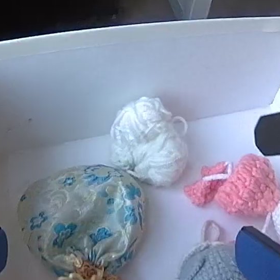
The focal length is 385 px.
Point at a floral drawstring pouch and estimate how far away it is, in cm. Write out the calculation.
Pixel: (84, 219)
Endpoints: (23, 236), (144, 225)
Span in the image = √((144 - 23)² + (236 - 225)²) = 121 px
Real span ≈ 8.3 cm
Depth = focal length × real span / span in the image = 385 × 8.3 / 121 = 26.4 cm
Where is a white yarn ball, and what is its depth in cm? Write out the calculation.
Pixel: (148, 139)
Endpoints: (114, 118), (187, 162)
Span in the image = √((187 - 114)² + (162 - 118)²) = 85 px
Real span ≈ 6.4 cm
Depth = focal length × real span / span in the image = 385 × 6.4 / 85 = 29.0 cm
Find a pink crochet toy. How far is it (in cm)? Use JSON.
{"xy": [246, 190], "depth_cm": 26.3}
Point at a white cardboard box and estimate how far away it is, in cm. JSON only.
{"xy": [71, 65], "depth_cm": 25.4}
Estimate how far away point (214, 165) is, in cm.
30.3
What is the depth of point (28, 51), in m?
0.234
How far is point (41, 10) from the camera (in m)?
0.621
